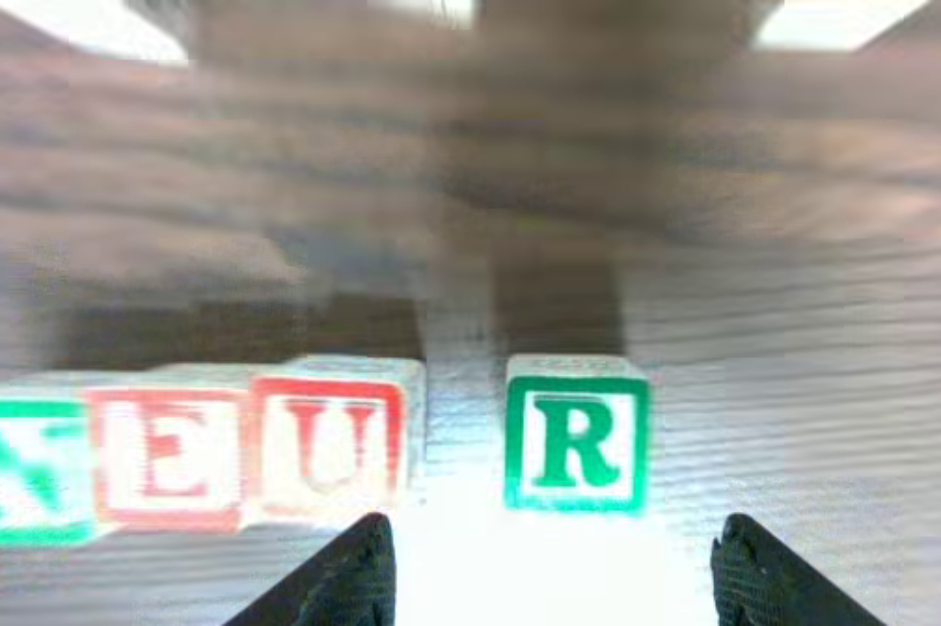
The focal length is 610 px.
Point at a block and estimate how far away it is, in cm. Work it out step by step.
Position in the image: (576, 420)
Edges: (508, 432), (647, 435)
Size in the image = √((647 − 508)² + (435 − 432)²) = 139 px
Actual size ≈ 2.5 cm
Distance = focal length × actual size ÷ size in the image = 610 × 2.5 ÷ 139 = 11.0 cm
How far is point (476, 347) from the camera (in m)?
0.14
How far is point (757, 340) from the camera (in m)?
0.14
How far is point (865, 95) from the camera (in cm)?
13.4
